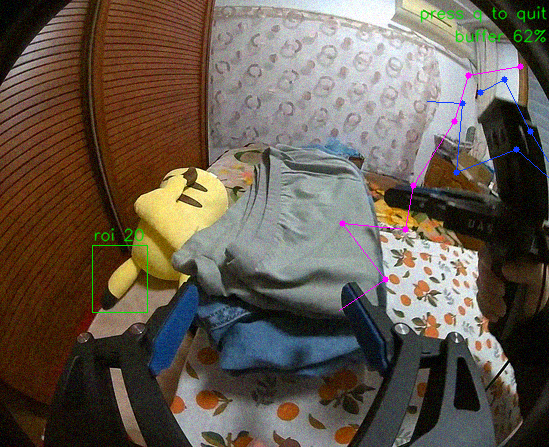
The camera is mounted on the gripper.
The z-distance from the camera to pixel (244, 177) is 94 cm.
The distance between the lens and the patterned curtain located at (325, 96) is 152 cm.
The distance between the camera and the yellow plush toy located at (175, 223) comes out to 46 cm.
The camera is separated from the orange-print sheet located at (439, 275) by 29 cm.
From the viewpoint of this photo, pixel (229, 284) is 14 cm away.
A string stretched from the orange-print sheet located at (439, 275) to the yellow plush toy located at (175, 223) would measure 56 cm.
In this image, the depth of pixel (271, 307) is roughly 14 cm.
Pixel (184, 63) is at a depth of 63 cm.
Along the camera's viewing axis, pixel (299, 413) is 15 cm out.
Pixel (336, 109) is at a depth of 158 cm.
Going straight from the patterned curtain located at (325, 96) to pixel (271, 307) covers 191 cm.
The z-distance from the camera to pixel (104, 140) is 41 cm.
